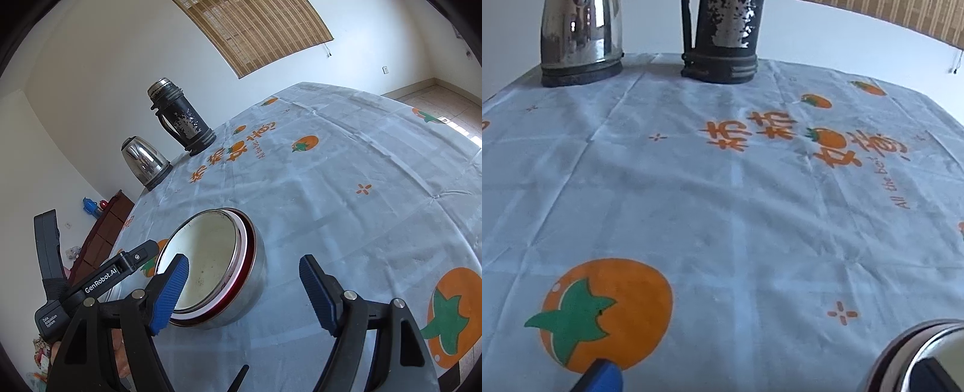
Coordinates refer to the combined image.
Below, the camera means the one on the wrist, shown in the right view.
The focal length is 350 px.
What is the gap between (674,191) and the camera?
31.1cm

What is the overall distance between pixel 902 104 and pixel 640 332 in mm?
681

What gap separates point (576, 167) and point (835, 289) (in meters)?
0.27

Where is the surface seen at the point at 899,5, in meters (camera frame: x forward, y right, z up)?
(1.560, 0.916, 1.115)

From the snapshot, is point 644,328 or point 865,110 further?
point 865,110

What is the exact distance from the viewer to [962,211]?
1.117 ft

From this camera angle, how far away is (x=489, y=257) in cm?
23.1

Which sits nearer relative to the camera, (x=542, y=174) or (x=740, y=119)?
(x=542, y=174)

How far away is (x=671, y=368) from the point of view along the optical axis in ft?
0.58

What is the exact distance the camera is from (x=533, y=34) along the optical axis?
1698 millimetres

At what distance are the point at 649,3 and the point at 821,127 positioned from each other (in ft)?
5.23

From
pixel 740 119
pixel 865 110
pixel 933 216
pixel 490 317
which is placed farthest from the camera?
pixel 865 110

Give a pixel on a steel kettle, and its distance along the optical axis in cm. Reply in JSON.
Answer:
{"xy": [581, 26], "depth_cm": 52.7}

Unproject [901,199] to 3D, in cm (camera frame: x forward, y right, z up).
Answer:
(34.0, 19.0, 0.1)

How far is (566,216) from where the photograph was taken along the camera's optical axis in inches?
10.87

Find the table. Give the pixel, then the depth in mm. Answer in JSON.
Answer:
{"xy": [774, 226], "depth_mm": 282}

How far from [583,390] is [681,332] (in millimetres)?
115

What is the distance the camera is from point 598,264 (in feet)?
0.77

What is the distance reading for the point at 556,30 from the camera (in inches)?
20.51
